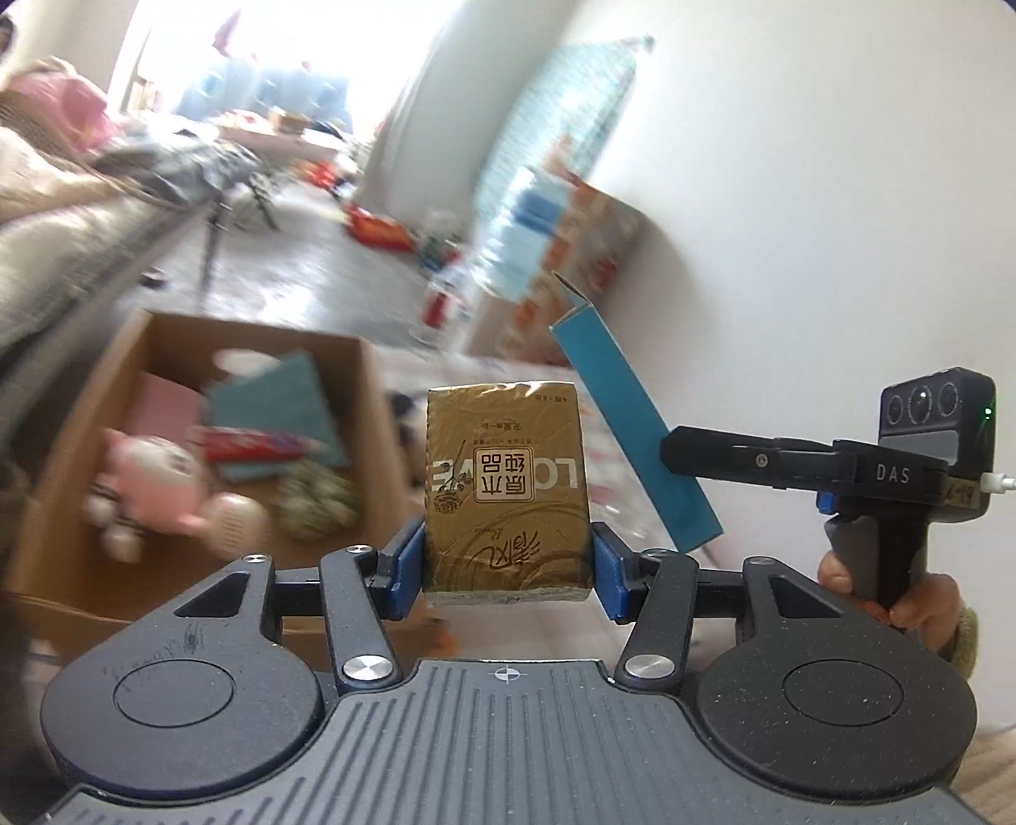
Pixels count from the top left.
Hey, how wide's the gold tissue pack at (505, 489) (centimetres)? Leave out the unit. 4
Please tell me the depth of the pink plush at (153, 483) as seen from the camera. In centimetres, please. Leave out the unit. 29
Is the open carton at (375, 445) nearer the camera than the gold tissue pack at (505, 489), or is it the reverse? gold tissue pack
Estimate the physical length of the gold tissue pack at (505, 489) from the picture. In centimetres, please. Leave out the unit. 6
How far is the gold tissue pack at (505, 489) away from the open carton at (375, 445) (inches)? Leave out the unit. 13
